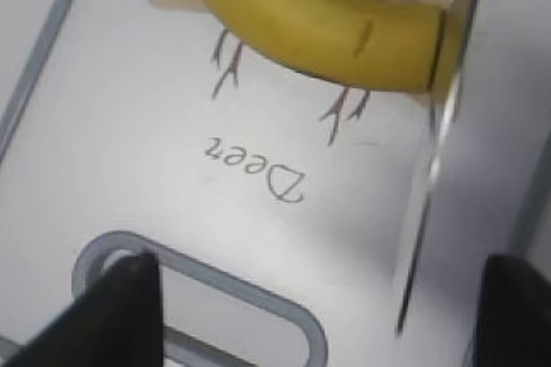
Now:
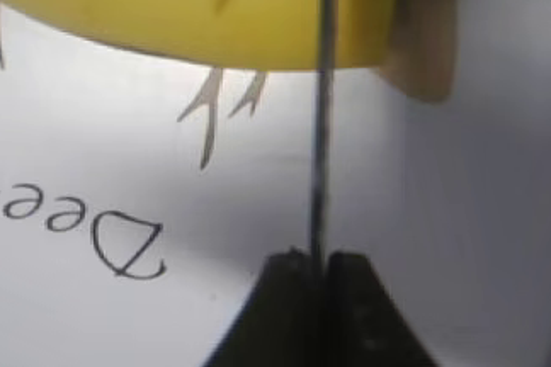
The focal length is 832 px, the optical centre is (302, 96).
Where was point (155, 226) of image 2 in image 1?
[301, 174]
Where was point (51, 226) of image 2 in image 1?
[247, 170]
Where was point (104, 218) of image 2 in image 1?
[275, 168]
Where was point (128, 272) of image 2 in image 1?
[283, 198]
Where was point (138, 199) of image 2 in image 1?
[293, 159]
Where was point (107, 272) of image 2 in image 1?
[272, 197]
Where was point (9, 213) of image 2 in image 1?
[227, 161]
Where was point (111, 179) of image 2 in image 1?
[281, 148]
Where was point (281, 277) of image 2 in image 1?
on the gripper
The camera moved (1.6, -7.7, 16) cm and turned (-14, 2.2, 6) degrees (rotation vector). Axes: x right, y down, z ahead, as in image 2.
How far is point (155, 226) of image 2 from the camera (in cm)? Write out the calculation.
Same point in image 1: (301, 174)
Lens distortion: small
Corrected for the turn = (301, 174) rotated by (14, -2.2, -6) degrees = (266, -29)
Shift in y = -29 - 226 = -255 px
Pixels from centre = -29 - 96 = -125 px
Depth = (focal length * move down - pixels from centre * move ahead) / shift = (832 * (-7.7) - (-125) * 16) / (-255) = (-6406.4 - (-2000)) / (-255) = -4406.4 / (-255) = 17.3 cm
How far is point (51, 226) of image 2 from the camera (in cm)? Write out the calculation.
Same point in image 1: (247, 170)
Lens distortion: small
Corrected for the turn = (247, 170) rotated by (14, -2.2, -6) degrees = (212, -27)
Shift in y = -27 - 226 = -253 px
Pixels from centre = -27 - 96 = -123 px
Depth = (focal length * move down - pixels from centre * move ahead) / shift = (832 * (-7.7) - (-123) * 16) / (-253) = (-6406.4 - (-1968)) / (-253) = -4438.4 / (-253) = 17.5 cm
